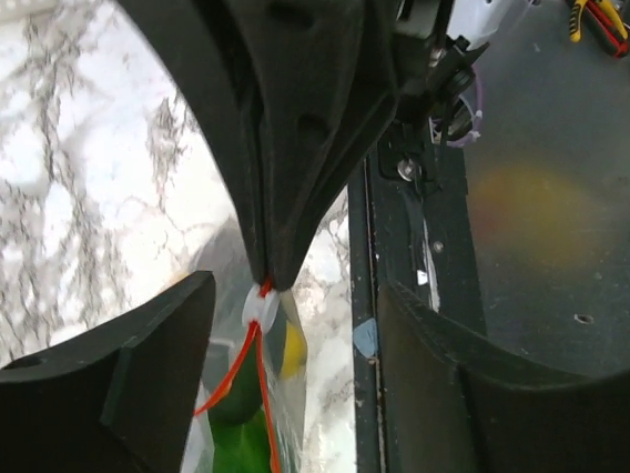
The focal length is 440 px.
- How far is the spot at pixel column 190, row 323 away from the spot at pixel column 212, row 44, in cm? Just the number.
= 7.6
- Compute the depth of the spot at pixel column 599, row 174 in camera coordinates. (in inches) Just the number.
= 23.5
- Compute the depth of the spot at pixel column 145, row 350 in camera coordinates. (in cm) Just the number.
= 9.2
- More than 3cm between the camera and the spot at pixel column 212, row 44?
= yes
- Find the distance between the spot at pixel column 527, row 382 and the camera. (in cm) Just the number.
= 6.5
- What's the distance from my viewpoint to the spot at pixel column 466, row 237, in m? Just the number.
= 0.510
